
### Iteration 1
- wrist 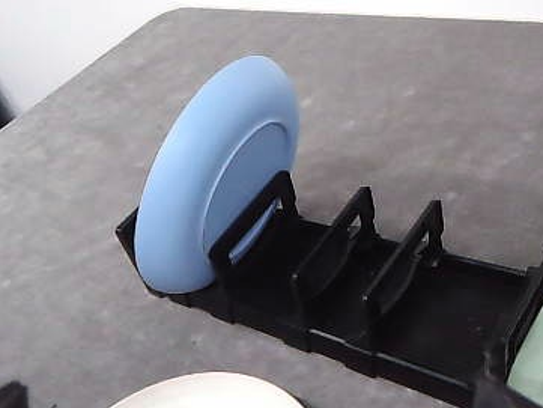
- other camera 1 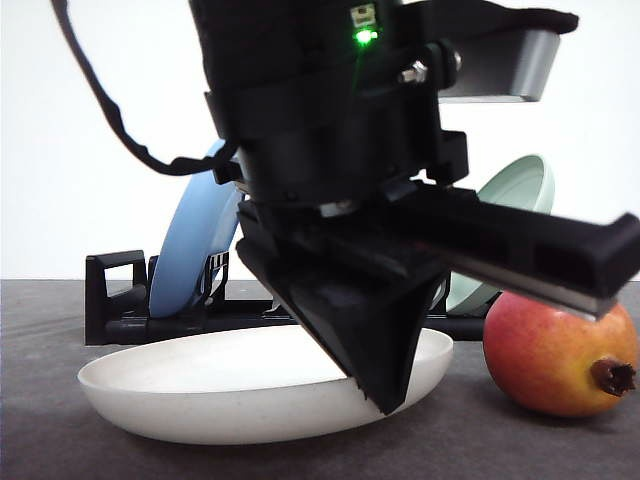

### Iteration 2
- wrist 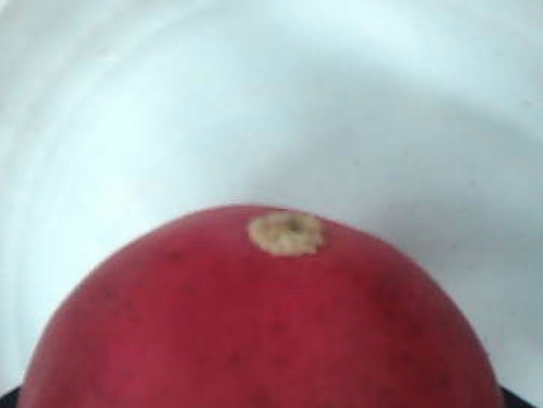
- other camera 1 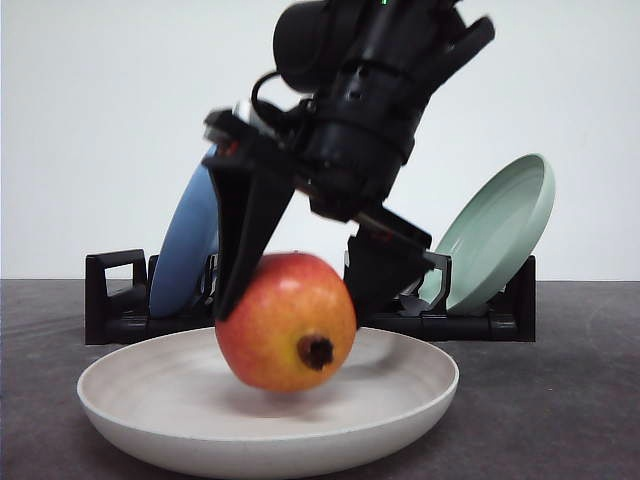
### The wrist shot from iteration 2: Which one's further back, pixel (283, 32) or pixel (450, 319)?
Pixel (283, 32) is the farther one.

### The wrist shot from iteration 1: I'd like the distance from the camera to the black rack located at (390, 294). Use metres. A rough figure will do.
0.48 metres.

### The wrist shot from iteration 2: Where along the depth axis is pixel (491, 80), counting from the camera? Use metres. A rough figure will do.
0.14 metres from the camera.

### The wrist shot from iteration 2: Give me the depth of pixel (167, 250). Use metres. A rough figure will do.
I'd estimate 0.10 metres.

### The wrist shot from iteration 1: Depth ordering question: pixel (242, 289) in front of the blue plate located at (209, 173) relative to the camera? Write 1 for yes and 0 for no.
0

